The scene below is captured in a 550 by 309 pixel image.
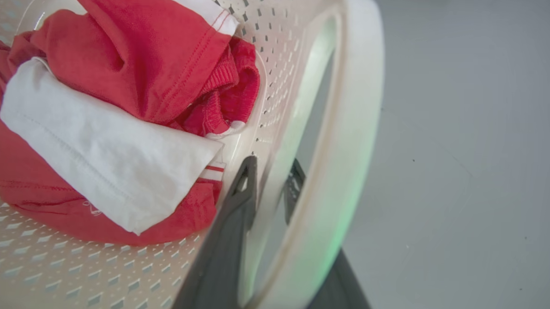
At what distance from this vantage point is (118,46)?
154mm

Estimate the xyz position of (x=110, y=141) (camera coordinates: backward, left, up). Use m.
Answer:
(-0.159, 0.120, 0.009)

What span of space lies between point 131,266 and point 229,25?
0.648ft

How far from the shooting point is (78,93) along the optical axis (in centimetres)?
15.3

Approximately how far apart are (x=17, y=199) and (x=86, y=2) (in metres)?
0.159

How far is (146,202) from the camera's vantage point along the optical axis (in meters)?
0.165

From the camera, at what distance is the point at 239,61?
0.629ft

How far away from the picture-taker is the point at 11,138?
0.149 meters

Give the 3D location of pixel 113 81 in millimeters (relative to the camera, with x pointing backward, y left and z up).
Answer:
(-153, 114, 52)

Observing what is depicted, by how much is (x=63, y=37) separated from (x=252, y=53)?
14.1cm

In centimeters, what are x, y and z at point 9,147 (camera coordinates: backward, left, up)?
(-15.0, 19.5, 0.5)

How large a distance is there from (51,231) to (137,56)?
0.148 meters

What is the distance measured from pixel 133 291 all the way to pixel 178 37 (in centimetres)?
18.2

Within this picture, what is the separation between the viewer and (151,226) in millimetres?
172

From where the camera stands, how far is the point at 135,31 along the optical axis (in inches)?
6.48

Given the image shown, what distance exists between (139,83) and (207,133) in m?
0.063

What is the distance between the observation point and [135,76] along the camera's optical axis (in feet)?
0.519

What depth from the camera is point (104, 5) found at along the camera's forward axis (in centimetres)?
16.0
